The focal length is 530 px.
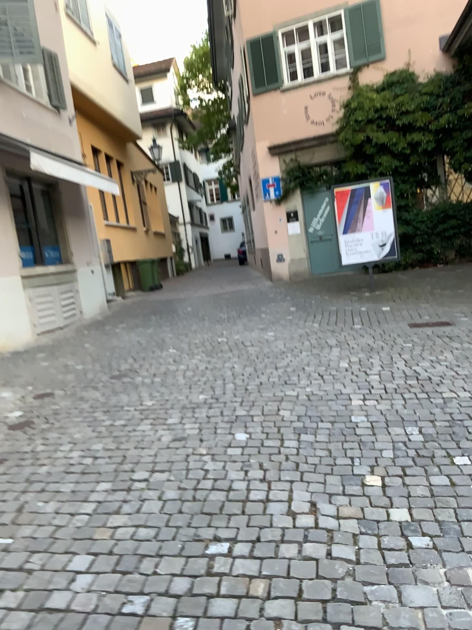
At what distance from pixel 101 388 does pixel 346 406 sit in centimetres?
223

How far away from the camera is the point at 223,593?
1.93m

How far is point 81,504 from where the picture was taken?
2.70 meters

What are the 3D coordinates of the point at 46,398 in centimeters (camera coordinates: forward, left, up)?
(468, 167, -80)

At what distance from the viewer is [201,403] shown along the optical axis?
13.6 ft

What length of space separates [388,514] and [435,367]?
2.42m

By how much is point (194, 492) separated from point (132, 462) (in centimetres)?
58

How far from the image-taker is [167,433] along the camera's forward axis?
11.8 ft

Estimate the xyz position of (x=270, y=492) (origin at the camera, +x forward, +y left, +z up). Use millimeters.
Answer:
(2676, -181, -935)

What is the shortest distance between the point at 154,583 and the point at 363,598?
0.78 metres

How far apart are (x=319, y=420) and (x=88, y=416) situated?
1803 mm

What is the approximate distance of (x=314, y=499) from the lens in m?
2.58

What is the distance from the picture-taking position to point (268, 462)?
3012mm

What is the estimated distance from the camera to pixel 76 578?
6.95 feet

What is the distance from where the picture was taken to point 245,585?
1.96 m

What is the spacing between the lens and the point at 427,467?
2.86m

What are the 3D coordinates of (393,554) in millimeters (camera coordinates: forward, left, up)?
(2115, -637, -986)
